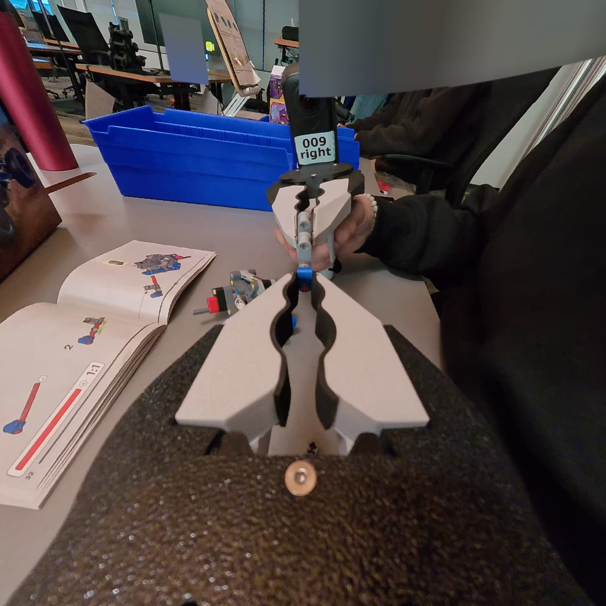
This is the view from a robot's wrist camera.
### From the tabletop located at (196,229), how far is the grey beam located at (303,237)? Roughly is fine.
The Euclidean distance from the tabletop located at (196,229) to the grey beam located at (303,237) measures 0.28 m.

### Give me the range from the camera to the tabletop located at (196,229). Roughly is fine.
The distance from the camera to the tabletop located at (196,229) comes out to 0.37 m.

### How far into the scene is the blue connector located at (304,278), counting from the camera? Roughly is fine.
The estimated depth of the blue connector located at (304,278) from the camera is 0.14 m.

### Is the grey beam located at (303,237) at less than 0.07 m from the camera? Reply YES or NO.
NO

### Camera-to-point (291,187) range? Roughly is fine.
The distance from the camera to point (291,187) comes out to 0.23 m.

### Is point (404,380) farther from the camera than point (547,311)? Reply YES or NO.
NO

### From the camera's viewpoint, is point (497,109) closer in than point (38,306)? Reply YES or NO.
NO

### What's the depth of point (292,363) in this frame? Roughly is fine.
Measured from the camera, point (292,363) is 0.22 m away.

